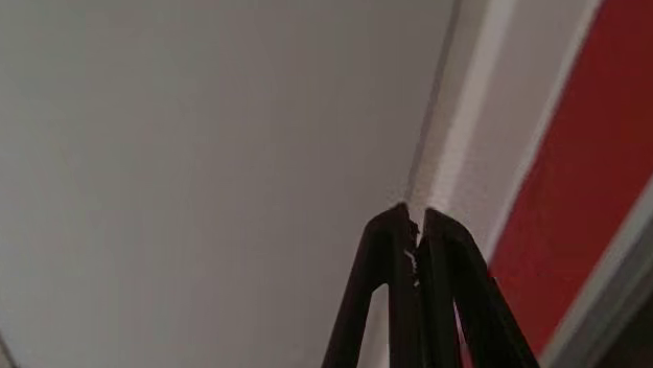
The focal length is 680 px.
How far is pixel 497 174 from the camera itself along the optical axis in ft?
2.589

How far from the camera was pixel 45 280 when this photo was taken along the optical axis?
769 millimetres

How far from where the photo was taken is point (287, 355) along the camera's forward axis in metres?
1.034

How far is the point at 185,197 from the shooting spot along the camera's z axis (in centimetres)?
73.9

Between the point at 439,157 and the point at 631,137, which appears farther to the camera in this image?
the point at 439,157

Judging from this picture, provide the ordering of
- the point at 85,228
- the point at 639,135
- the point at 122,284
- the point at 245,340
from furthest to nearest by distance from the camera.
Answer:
the point at 245,340
the point at 122,284
the point at 85,228
the point at 639,135

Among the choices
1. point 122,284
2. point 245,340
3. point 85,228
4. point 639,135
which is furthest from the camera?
point 245,340

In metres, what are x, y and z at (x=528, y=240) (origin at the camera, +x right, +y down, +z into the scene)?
(0.240, 0.068, 0.800)

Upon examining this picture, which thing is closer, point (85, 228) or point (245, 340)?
point (85, 228)

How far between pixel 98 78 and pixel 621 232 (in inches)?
19.68

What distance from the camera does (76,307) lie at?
0.819 meters

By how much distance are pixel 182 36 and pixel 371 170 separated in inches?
10.88

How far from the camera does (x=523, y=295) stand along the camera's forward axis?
2.707ft

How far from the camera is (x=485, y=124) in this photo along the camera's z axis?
72.9cm

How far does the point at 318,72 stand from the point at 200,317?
395 millimetres

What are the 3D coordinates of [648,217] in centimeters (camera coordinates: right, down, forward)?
(29.2, 3.1, 60.5)

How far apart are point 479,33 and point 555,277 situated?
0.284 m

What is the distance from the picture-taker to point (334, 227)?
0.842 m

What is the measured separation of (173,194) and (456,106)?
31.6 centimetres

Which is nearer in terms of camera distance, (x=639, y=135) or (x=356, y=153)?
(x=639, y=135)

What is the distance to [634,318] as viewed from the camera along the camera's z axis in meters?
0.752

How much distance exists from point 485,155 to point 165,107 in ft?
1.136

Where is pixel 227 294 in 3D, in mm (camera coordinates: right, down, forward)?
(-128, 144, 881)
